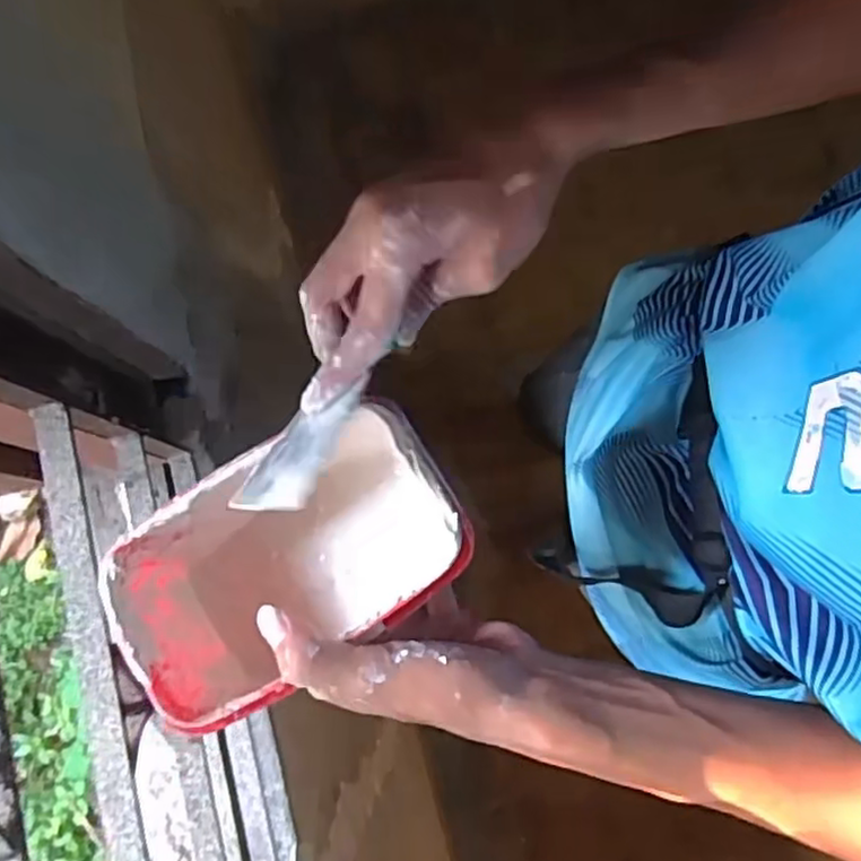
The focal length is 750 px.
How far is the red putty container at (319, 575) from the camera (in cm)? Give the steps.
Edge pixels: (126, 665), (432, 460)
Real span ~ 18.2 cm
Span in the image = sqrt((432 - 126)**2 + (665 - 460)**2) = 368 px
Depth = focal length * real span / span in the image = 750 * 18.2 / 368 = 37.1 cm
